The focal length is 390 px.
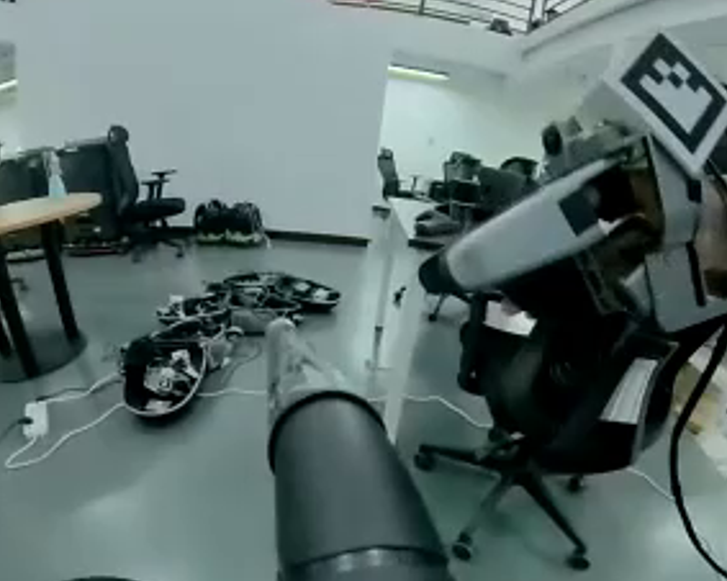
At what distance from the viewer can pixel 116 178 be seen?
337.0 centimetres

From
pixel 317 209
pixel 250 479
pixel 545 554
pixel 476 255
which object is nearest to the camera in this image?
pixel 476 255

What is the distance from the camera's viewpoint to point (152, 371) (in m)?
1.471

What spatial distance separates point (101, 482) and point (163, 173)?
3.421 meters

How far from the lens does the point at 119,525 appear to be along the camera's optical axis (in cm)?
92.4

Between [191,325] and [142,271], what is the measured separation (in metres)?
1.482

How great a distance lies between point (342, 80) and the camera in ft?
12.866

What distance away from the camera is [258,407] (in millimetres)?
1558

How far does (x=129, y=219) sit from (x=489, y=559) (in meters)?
3.913

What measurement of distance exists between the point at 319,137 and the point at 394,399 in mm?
3409

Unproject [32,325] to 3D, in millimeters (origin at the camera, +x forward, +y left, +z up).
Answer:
(2140, 2136, -69)

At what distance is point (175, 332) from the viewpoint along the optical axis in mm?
1969

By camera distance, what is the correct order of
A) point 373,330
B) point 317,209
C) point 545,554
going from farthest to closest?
point 317,209 > point 373,330 > point 545,554

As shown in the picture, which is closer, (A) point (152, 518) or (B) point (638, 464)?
(A) point (152, 518)

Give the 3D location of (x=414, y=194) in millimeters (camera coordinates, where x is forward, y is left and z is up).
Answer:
(6639, -827, 1601)

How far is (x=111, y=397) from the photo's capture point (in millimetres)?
1522

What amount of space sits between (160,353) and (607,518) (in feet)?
6.353

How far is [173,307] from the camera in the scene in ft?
7.155

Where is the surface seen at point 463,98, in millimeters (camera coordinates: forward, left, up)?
(6385, -1562, 3177)

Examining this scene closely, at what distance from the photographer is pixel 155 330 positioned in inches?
84.98

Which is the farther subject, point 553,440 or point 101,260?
point 101,260

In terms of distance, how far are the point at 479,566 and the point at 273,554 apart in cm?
62.0

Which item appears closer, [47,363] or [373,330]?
[47,363]
